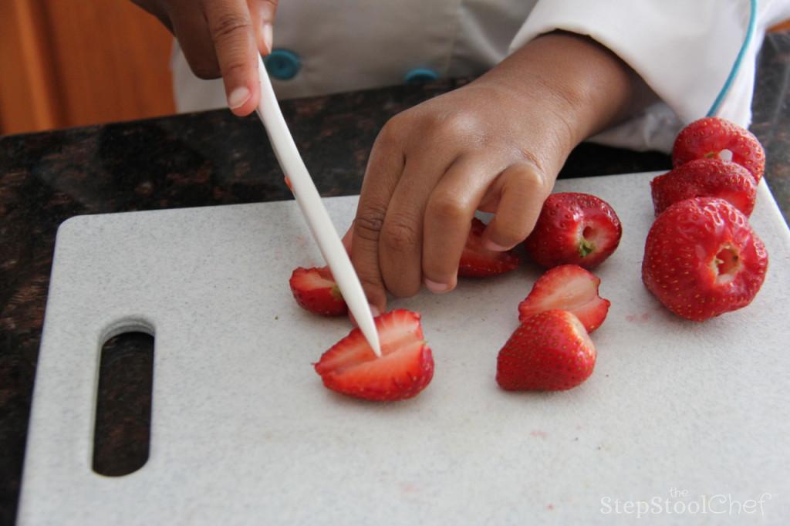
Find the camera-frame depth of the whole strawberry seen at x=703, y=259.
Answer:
I'd estimate 45.7 cm.
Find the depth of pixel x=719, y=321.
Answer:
I'd estimate 47.7 cm.
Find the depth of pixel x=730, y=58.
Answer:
I'd estimate 54.6 cm.
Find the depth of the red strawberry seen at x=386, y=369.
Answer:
I'd estimate 44.1 cm.
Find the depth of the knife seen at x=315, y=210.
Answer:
I'd estimate 46.6 cm.
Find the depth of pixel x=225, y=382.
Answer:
I'd estimate 45.4 cm.
